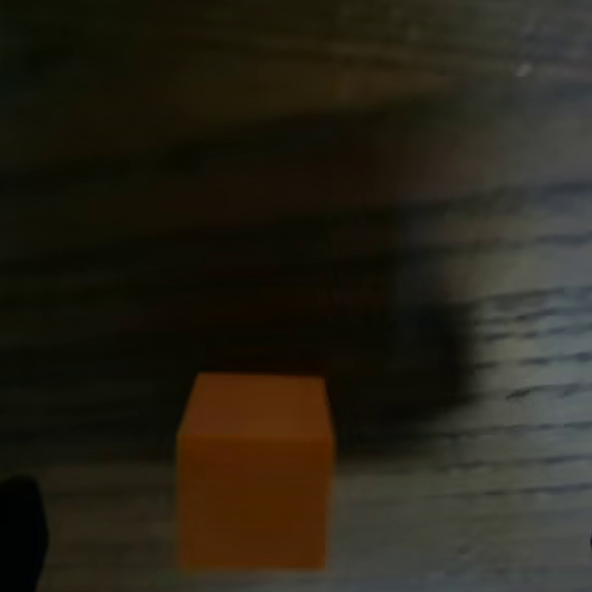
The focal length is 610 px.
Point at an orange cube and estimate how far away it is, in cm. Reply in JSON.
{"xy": [256, 430], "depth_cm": 9.5}
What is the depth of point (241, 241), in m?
0.115
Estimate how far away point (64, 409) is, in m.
0.122
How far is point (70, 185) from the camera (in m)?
0.111
